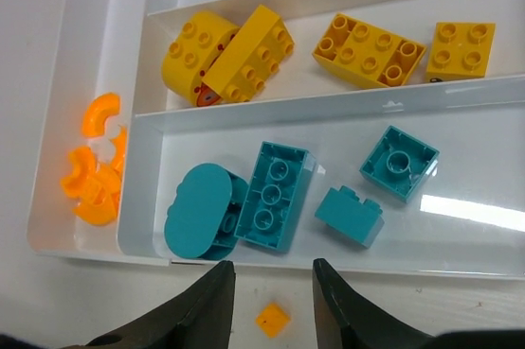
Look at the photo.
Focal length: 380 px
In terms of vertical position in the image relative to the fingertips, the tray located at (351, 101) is further up.
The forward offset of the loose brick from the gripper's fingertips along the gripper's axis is 1 inch.
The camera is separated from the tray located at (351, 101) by 9 inches.
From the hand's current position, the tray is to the right.
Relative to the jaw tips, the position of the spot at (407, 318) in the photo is lower.
